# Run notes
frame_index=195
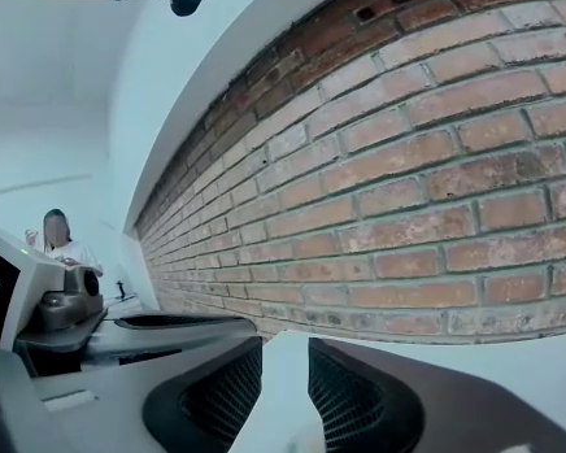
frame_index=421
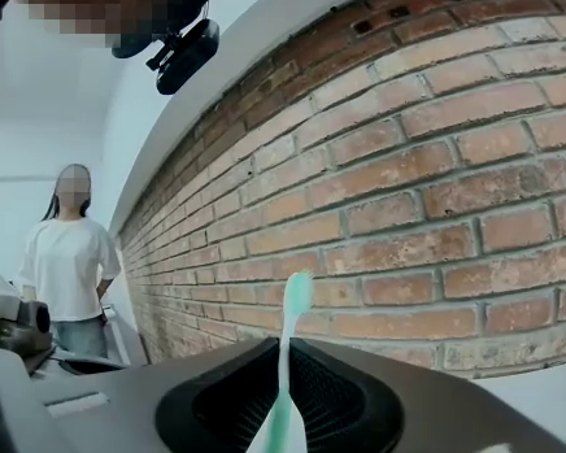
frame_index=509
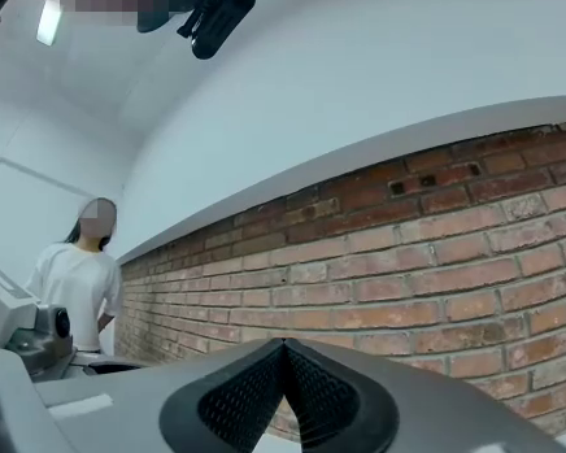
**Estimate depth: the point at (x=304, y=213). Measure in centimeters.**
approximately 56.2 centimetres

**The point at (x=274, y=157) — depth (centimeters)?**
approximately 49.2 centimetres

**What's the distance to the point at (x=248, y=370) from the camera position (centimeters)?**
approximately 7.1 centimetres

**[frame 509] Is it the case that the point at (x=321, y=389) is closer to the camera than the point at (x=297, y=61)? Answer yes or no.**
yes

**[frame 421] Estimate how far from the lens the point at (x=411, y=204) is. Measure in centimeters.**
approximately 24.6 centimetres

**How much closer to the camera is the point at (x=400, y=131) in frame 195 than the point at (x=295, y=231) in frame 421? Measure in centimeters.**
9.8 centimetres

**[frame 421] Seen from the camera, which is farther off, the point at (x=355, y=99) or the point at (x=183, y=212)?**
the point at (x=183, y=212)

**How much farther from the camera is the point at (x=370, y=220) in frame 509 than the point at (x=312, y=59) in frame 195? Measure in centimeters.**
11.2 centimetres

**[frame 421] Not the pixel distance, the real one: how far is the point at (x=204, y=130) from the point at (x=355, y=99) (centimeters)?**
approximately 45.9 centimetres

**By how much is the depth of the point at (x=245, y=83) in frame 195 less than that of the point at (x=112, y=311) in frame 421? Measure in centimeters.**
83.9 centimetres

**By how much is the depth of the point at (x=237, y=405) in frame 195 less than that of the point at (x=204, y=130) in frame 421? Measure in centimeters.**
48.6 centimetres

